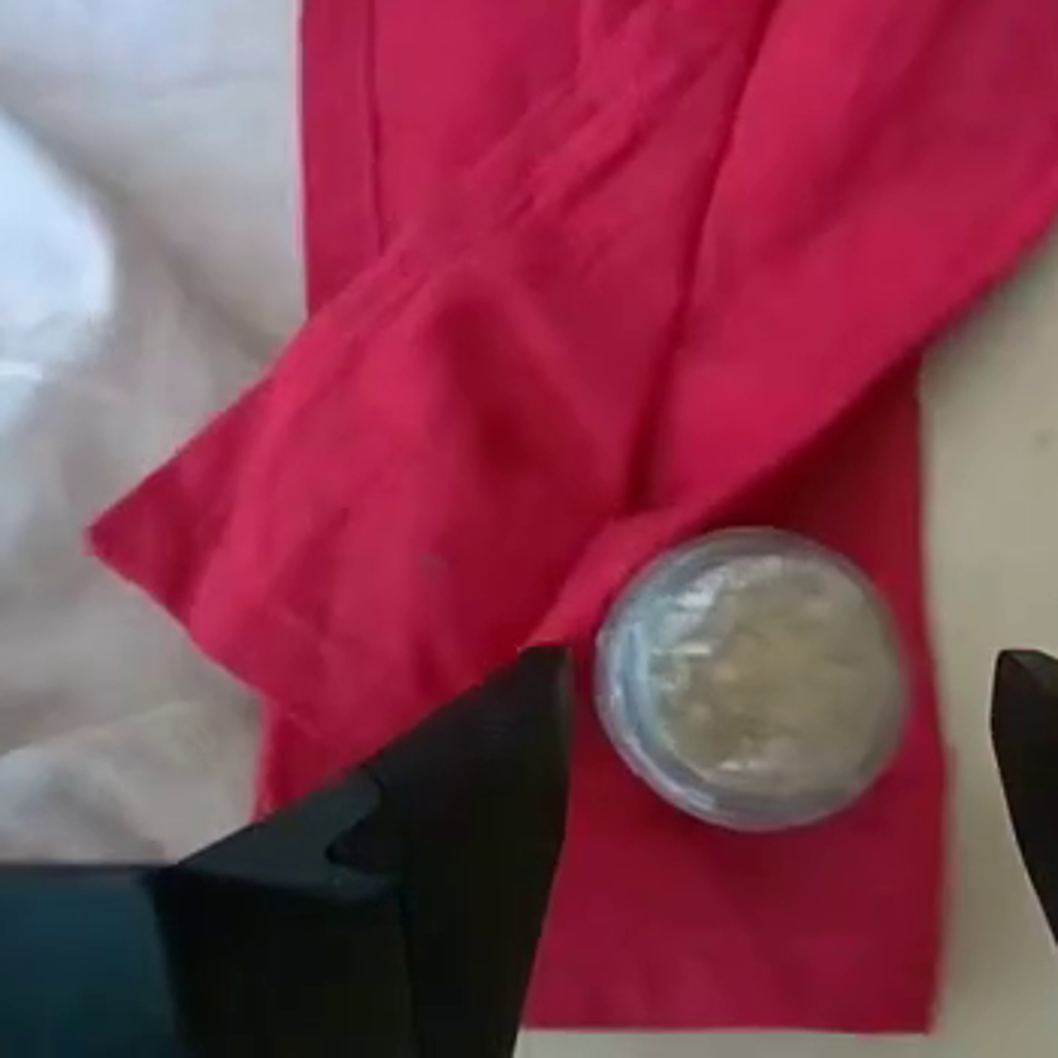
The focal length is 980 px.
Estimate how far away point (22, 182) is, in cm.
18.1
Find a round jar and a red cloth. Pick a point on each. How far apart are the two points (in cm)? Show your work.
Round jar: pixel (754, 672), depth ≈ 12.4 cm
Red cloth: pixel (663, 334), depth ≈ 18.1 cm
Offset in the image plane ≈ 5.5 cm
Depth offset = 18.1 − 12.4 = 5.7 cm
Straight-line distance = √(offset in the image plane² + depth offset²) = √(5.5² + 5.7²) = 7.9 cm
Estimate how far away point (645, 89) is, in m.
0.189
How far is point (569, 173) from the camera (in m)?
0.186
